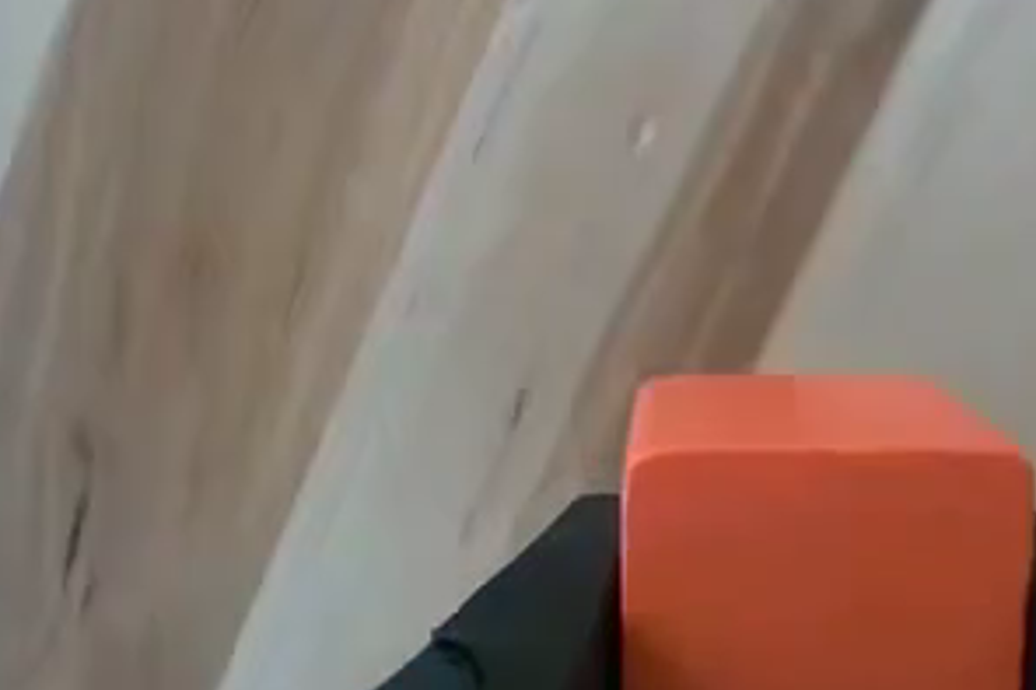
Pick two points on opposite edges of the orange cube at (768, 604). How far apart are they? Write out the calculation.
True span ≈ 3.0 cm
Opposite edges: (621, 604), (1027, 604)
Span in pixels = 1027 − 621 = 406 px
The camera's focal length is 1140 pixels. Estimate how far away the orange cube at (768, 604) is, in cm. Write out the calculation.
Distance from the camera = focal length × true span ÷ span in pixels = 1140 × 3.0 ÷ 406 = 8.4 cm
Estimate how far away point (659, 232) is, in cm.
13.5
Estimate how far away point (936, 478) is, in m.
0.080
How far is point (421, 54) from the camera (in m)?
0.130
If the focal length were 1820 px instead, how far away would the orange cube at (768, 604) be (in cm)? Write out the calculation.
Distance from the camera = focal length × true span ÷ span in pixels = 1820 × 3.0 ÷ 406 = 13.4 cm
